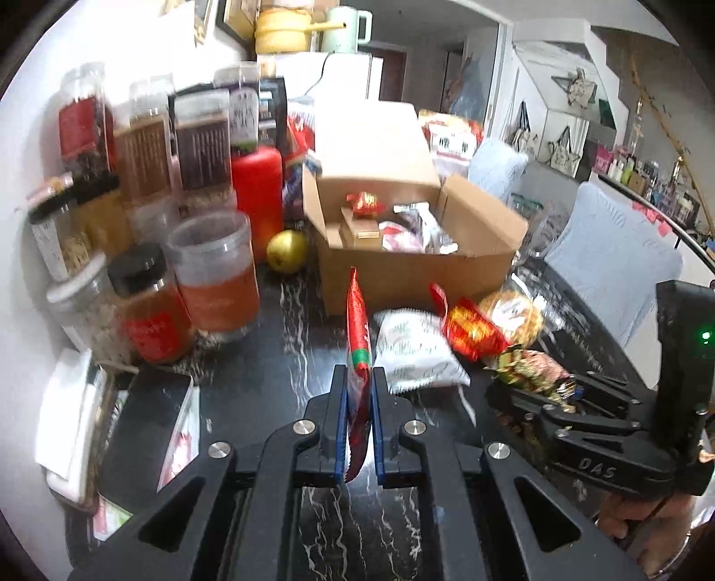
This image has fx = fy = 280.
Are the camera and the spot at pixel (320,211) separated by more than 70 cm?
No.
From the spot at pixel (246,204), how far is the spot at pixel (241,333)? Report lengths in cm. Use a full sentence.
The distance separating the spot at pixel (246,204) and the spot at pixel (241,333) is roughly 15.8 cm.
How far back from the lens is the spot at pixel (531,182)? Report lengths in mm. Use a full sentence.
The range from the camera to the spot at pixel (531,182) is 1932 mm.
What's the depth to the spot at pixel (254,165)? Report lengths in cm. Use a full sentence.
Relative to the camera, the spot at pixel (254,165) sits at a depth of 28.2 cm.
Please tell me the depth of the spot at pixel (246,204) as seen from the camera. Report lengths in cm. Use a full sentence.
The estimated depth of the spot at pixel (246,204) from the camera is 30.3 cm.
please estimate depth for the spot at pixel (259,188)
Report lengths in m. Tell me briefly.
The spot at pixel (259,188) sits 0.302 m from the camera.
